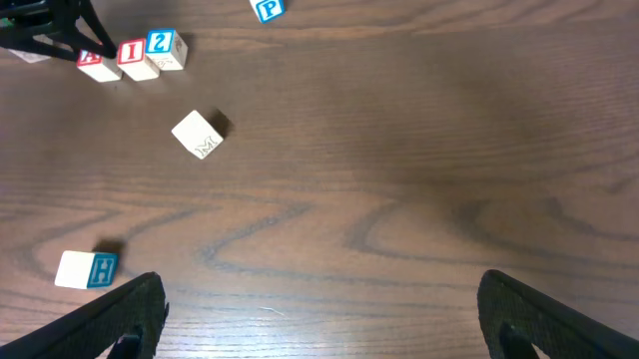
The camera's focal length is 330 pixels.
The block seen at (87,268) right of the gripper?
no
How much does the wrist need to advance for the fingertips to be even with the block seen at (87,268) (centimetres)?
14.9cm.
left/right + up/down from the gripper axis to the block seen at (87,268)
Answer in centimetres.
20.2cm to the left, 11.8cm down.
